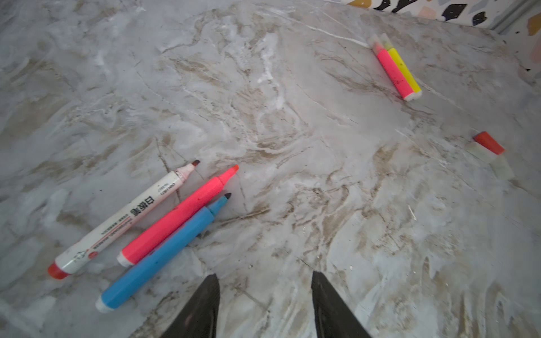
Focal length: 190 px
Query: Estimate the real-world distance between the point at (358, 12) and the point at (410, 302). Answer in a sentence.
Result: A straight line from the point at (358, 12) to the point at (410, 302) would be 472 millimeters long.
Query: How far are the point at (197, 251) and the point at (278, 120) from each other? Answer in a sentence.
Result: Measured point to point, the point at (197, 251) and the point at (278, 120) are 166 millimeters apart.
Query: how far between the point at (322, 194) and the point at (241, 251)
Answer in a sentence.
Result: Measured point to point, the point at (322, 194) and the point at (241, 251) are 107 millimeters apart.
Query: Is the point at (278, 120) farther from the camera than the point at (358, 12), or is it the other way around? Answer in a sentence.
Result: Ranking the point at (278, 120) and the point at (358, 12) by depth, the farther comes out as the point at (358, 12).
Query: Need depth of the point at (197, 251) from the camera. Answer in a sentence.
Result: The point at (197, 251) lies at roughly 171 millimeters from the camera.
